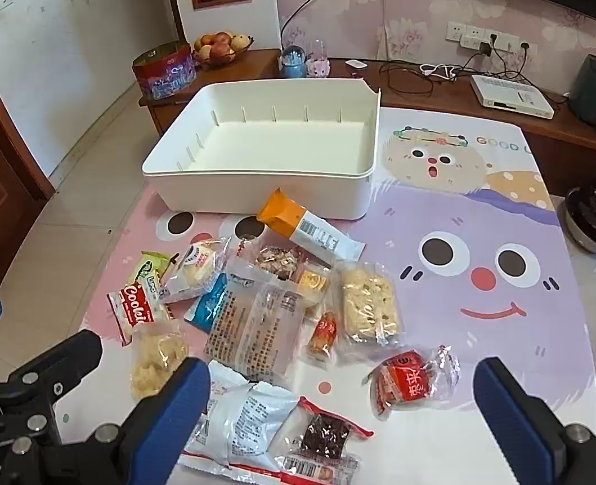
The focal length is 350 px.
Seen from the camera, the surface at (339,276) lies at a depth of 368 mm.
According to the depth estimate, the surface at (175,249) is 447 mm from the camera.
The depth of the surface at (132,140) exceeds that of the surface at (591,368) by 1640 mm.
